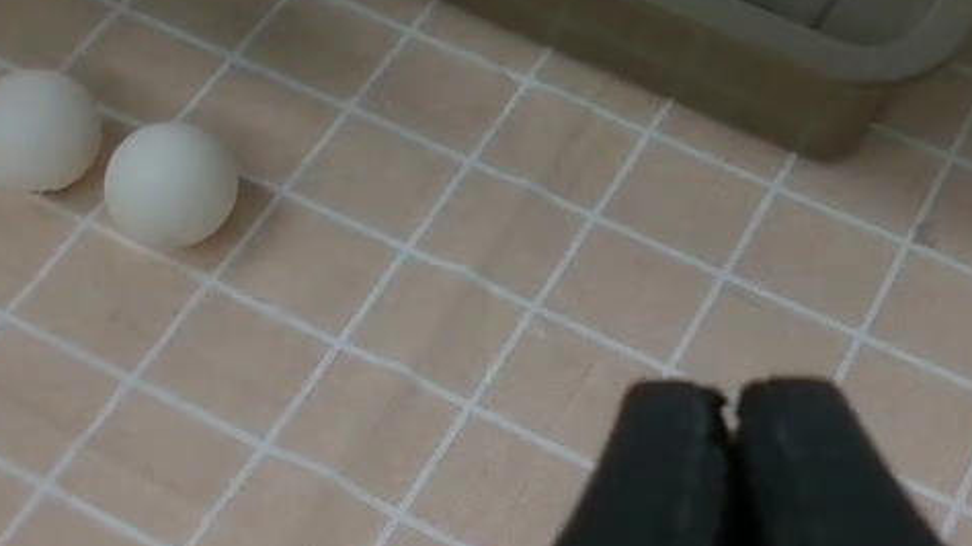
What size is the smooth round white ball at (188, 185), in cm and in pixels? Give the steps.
Actual span ≈ 4.0 cm
Edges: (105, 185), (238, 185)
Apparent span = 238 − 105 = 133 px
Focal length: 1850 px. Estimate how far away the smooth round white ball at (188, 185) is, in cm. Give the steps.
Depth = focal length × actual span ÷ apparent span = 1850 × 4.0 ÷ 133 = 55.6 cm
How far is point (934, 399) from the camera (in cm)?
57.6
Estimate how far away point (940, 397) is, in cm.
57.6
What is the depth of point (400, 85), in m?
0.649
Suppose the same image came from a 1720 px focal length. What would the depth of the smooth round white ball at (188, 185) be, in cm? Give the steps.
Depth = focal length × actual span ÷ apparent span = 1720 × 4.0 ÷ 133 = 51.7 cm
